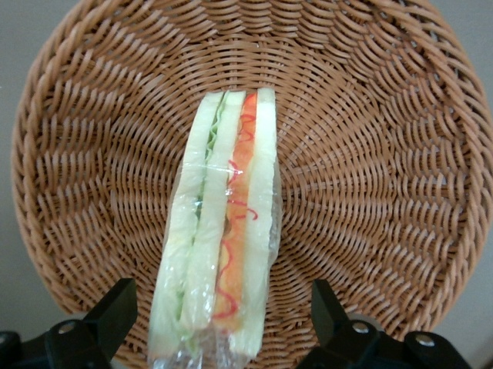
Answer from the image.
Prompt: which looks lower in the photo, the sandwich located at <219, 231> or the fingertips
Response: The fingertips are lower in the photo.

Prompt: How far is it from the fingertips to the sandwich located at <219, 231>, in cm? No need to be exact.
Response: Distance is 4 centimeters.

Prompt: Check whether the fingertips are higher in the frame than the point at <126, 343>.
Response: Yes.

